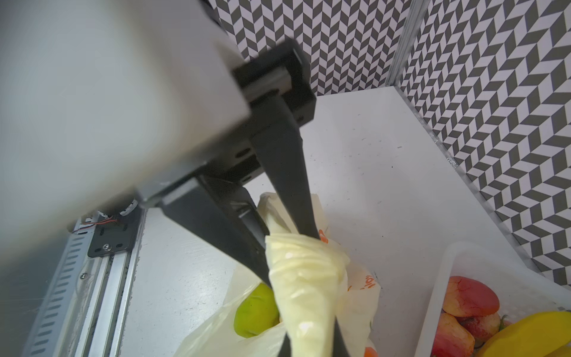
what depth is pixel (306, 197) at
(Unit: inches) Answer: Approximately 3.5 in.
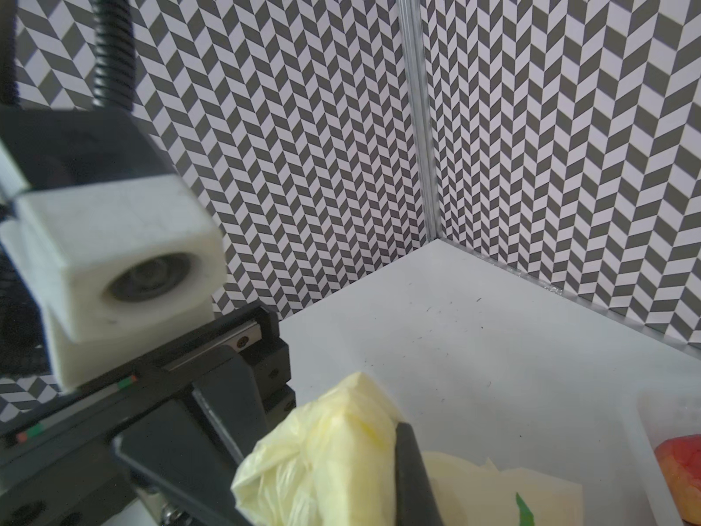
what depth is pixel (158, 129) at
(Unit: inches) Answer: Approximately 20.3 in.
